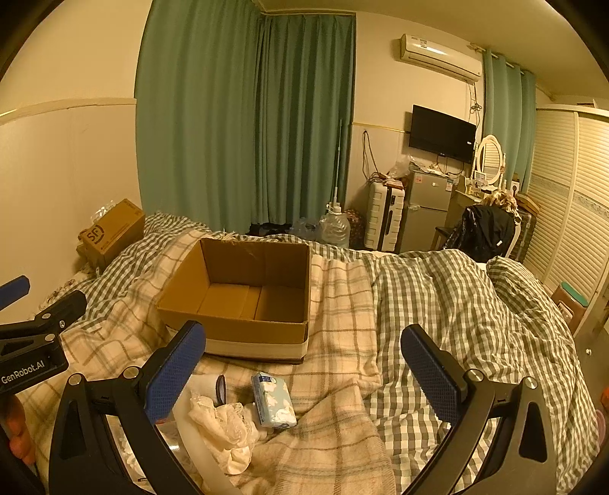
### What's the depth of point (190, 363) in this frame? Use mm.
~85 mm.

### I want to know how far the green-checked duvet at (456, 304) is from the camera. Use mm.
~377 mm.

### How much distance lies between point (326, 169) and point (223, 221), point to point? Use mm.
~1157 mm.

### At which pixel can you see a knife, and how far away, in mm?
No knife visible.

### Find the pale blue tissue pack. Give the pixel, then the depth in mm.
(274, 403), 238 mm

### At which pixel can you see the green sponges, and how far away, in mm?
Not found.

